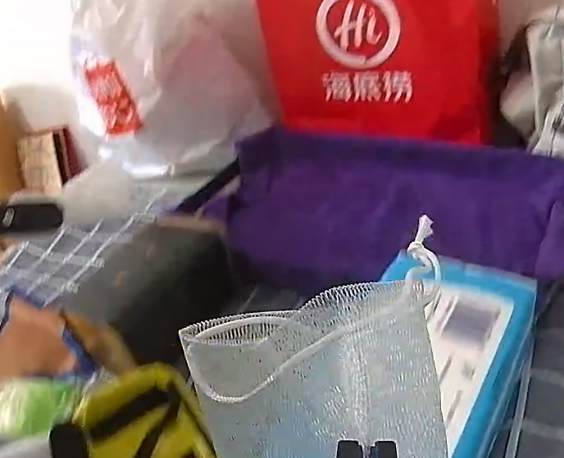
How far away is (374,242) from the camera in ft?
1.355

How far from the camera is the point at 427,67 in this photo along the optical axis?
0.455 meters

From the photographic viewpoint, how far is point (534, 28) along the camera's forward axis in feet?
1.328

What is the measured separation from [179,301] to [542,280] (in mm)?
245

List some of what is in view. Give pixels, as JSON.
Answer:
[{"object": "white mesh drawstring bag", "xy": [330, 400]}]

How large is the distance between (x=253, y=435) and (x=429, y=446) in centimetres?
5.1

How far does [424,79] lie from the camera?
46.2 cm

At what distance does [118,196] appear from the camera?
306mm

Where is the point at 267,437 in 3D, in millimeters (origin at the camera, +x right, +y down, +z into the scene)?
(-5, 60, 138)

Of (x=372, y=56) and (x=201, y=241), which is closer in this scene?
(x=201, y=241)

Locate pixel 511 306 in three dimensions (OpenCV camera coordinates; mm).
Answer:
(123, 39, 248)

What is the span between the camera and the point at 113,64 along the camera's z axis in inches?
20.36

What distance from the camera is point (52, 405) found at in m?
0.302

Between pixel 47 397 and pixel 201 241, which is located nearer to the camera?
pixel 47 397

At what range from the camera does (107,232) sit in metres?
0.552

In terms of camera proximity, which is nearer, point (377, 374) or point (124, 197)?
point (377, 374)

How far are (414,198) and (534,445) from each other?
271mm

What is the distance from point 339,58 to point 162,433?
1.287ft
